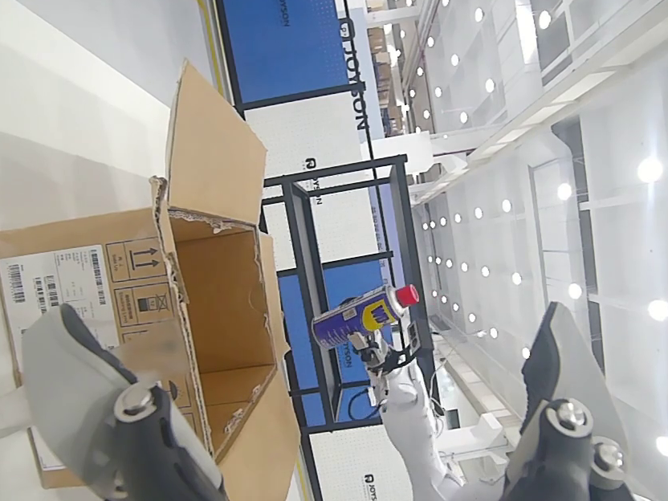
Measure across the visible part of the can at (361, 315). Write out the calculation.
Real size: about 19.8 cm
Endpoints: (312, 335), (418, 293)
Apparent size = sqrt((418 - 312)^2 + (335 - 293)^2) = 114 px
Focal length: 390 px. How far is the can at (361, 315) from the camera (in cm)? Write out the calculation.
Depth = focal length * real size / apparent size = 390 * 19.8 / 114 = 67.7 cm
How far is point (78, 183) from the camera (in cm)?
43.6
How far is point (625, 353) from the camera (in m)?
4.646
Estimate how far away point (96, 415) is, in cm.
8.3
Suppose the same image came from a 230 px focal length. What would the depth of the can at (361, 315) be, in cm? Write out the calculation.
Depth = focal length * real size / apparent size = 230 * 19.8 / 114 = 39.9 cm
